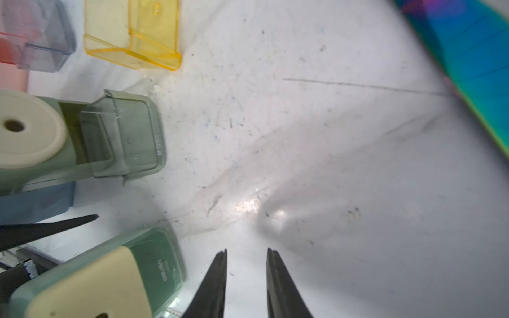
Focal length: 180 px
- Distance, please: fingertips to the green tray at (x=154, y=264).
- ~3.2 inches
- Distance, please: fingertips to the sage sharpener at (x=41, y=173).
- ~6.3 inches
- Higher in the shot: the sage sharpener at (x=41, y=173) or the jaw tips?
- the sage sharpener at (x=41, y=173)
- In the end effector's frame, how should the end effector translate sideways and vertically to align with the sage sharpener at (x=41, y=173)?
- 5.9 inches to the left, 0.8 inches up
